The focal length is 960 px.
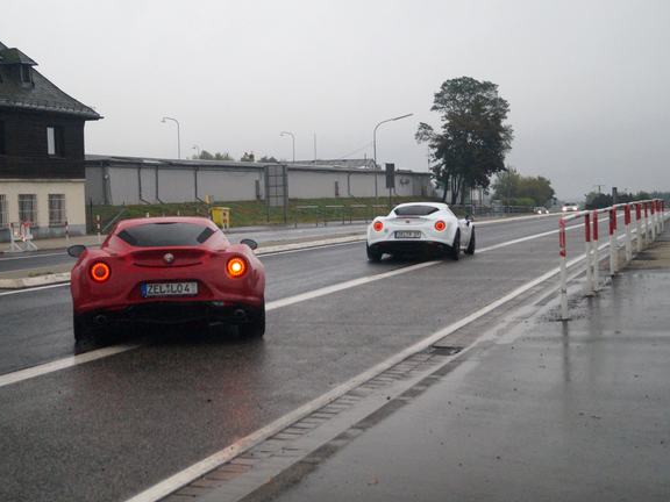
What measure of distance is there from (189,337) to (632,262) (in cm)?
1076

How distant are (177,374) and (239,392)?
984 millimetres

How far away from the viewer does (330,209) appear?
73.9 meters

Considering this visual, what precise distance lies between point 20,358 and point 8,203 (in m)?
36.4

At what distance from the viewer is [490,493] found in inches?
187

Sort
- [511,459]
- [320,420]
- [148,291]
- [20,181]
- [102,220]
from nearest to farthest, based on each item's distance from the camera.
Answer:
[511,459] < [320,420] < [148,291] < [20,181] < [102,220]

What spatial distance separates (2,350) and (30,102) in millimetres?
37360

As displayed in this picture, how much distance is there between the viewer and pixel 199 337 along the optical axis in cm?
1044

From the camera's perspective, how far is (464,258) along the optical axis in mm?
22492

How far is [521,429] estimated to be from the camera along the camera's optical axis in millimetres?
6022

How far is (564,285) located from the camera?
1094 cm

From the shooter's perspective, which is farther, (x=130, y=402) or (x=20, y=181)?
(x=20, y=181)

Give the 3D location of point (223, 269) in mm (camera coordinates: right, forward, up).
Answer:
(-1128, 9794, -183)

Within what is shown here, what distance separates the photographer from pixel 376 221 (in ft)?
71.0

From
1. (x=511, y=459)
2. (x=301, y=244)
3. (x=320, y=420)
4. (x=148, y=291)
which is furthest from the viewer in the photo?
(x=301, y=244)

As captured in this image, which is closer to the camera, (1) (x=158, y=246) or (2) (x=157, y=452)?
(2) (x=157, y=452)

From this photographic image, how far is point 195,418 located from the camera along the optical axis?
655 cm

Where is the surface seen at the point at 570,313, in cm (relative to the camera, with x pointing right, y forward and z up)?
(283, 1159, -75)

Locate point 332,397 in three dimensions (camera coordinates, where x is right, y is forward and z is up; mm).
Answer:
(-21, 7121, -1086)

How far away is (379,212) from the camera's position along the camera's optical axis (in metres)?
74.9

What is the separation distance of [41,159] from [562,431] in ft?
141

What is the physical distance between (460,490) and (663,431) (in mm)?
1794

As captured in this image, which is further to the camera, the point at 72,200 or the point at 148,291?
the point at 72,200
